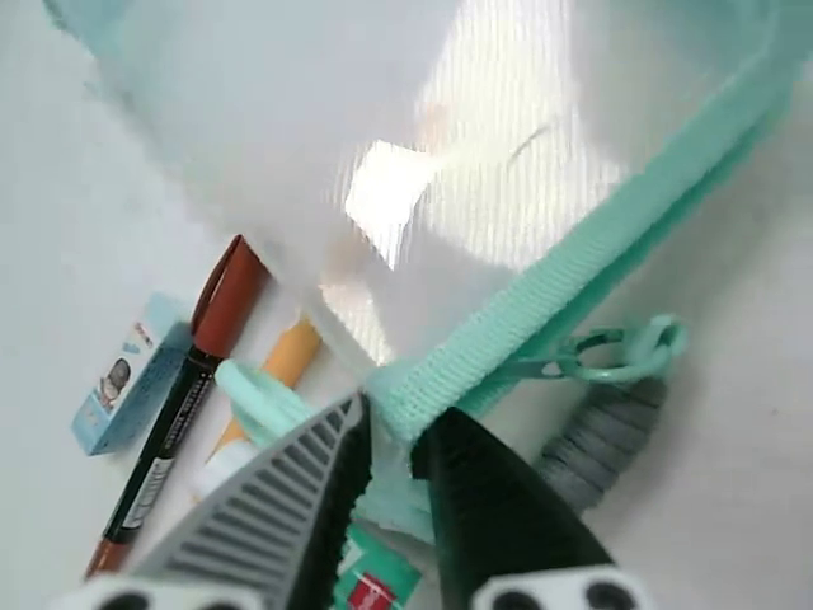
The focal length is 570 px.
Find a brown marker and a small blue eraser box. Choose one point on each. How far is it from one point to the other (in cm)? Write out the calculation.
Brown marker: at (192, 395), depth ≈ 20.1 cm
Small blue eraser box: at (125, 374), depth ≈ 20.2 cm
Offset across the image ≈ 2.5 cm
Depth offset = 20.2 - 20.1 = 0.1 cm
Total distance = sqrt(offset across the image^2 + depth offset^2) = sqrt(2.5^2 + 0.1^2) = 2.5 cm
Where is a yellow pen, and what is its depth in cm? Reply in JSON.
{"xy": [282, 369], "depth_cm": 18.3}
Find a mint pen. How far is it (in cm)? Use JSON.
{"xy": [261, 400], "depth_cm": 15.1}
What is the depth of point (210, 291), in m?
0.196
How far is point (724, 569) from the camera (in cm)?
12.7
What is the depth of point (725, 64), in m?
0.133
